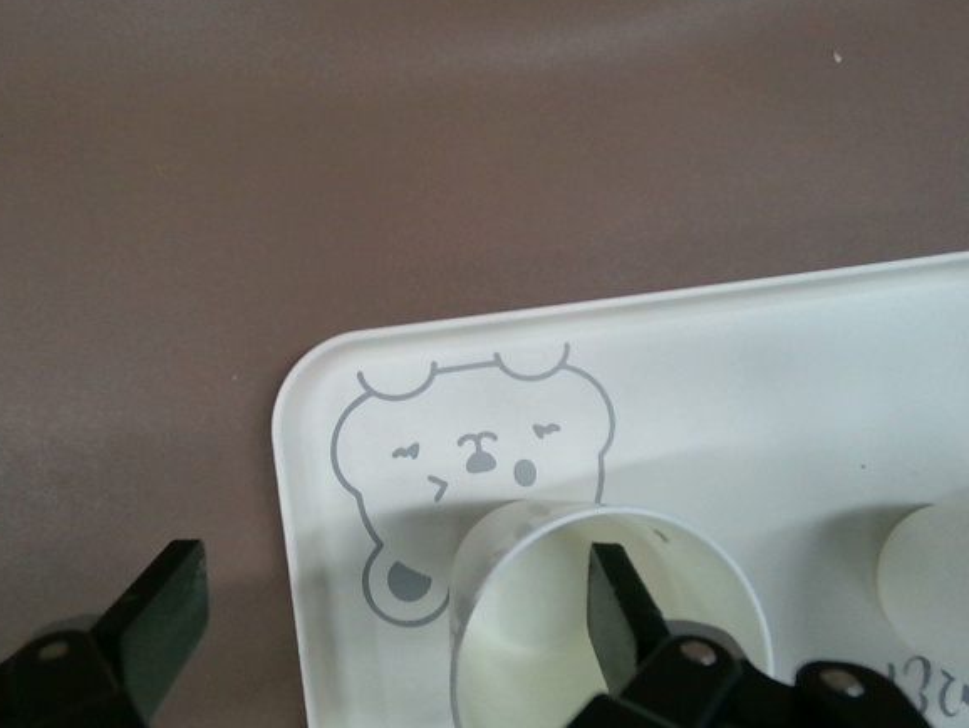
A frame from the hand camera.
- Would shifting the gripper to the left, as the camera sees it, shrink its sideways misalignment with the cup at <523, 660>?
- no
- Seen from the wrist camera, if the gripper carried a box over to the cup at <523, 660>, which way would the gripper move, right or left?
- right
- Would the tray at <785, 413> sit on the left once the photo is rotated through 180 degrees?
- yes
